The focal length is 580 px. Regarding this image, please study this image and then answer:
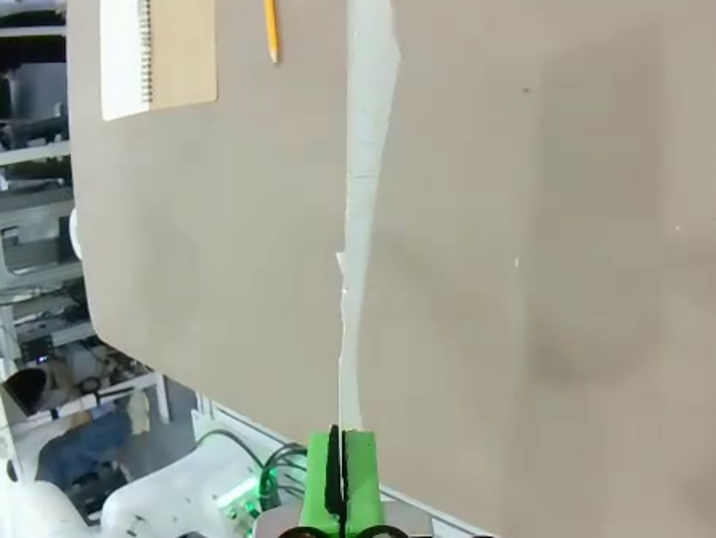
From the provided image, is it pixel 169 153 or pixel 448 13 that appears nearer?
pixel 448 13

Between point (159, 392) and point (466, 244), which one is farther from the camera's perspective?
point (159, 392)

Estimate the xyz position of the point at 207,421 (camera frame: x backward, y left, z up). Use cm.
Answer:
(-98.8, 26.7, -26.9)

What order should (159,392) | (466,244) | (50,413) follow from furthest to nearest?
(159,392) > (50,413) > (466,244)

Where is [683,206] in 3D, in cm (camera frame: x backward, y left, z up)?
(-30.1, -18.8, 3.9)

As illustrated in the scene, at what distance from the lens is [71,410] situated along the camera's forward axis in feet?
7.98

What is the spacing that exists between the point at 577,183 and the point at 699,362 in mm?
134

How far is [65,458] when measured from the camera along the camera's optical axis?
95.90 inches

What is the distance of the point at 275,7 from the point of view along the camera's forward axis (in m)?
0.49

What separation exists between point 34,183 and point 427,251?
2.93 m

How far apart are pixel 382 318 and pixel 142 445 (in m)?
2.87

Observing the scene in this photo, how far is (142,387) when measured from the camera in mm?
2674

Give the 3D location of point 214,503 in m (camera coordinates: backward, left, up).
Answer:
(-0.855, 0.229, -0.370)

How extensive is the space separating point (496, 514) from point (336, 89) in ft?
1.21

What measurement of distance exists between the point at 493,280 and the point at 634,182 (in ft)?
0.40

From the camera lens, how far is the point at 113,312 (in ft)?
2.77

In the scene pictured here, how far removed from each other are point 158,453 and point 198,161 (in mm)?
2595

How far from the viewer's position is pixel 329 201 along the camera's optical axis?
48.9cm

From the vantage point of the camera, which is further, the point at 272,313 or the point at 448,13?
the point at 272,313

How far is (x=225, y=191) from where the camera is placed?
1.922 feet

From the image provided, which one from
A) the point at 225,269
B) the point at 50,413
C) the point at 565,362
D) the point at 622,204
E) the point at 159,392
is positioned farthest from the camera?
the point at 159,392

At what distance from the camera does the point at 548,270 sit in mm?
369

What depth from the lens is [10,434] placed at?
2.17 m
